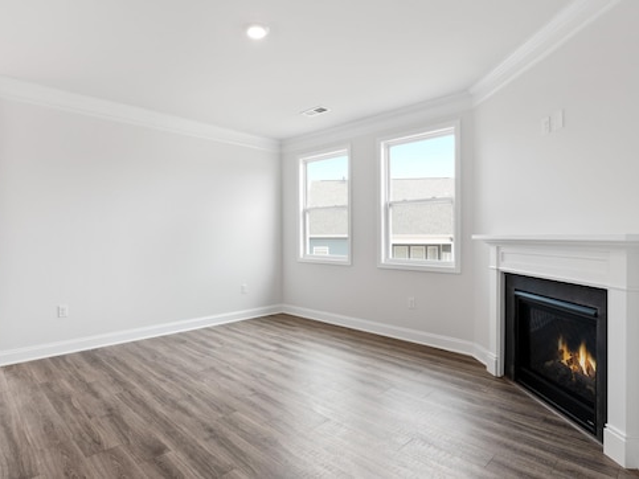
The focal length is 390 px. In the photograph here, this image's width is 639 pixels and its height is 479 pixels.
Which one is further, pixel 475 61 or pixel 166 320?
pixel 166 320

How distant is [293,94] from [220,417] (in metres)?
3.21

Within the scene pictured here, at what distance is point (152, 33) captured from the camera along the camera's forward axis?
2.78 meters

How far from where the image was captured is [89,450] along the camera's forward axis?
2.16m

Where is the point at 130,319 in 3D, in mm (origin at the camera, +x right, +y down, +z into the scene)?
(-2259, 953, 4441)

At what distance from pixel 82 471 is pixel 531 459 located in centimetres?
244

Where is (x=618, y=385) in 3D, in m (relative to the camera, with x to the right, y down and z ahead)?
(1.64, 0.81, 2.34)

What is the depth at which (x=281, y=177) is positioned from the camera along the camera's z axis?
626cm

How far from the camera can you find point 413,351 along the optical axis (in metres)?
4.31

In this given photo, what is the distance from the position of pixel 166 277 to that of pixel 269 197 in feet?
6.81

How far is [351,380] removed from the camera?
3.42 metres

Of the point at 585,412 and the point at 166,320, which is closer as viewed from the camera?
the point at 585,412

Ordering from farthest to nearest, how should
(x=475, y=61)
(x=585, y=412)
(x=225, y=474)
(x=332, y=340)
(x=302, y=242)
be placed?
(x=302, y=242) → (x=332, y=340) → (x=475, y=61) → (x=585, y=412) → (x=225, y=474)

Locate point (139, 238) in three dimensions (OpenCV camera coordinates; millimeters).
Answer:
(-2189, -8, 4535)

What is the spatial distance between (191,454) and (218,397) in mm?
792

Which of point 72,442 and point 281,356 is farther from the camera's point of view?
point 281,356

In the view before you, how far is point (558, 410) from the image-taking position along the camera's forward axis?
289cm

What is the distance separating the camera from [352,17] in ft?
8.98

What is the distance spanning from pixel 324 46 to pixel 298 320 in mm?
3763

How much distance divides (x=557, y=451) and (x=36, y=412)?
3.38m

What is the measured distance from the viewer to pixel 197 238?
514 cm

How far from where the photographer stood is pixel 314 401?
297 cm

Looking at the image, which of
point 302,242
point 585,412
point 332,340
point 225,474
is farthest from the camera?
point 302,242
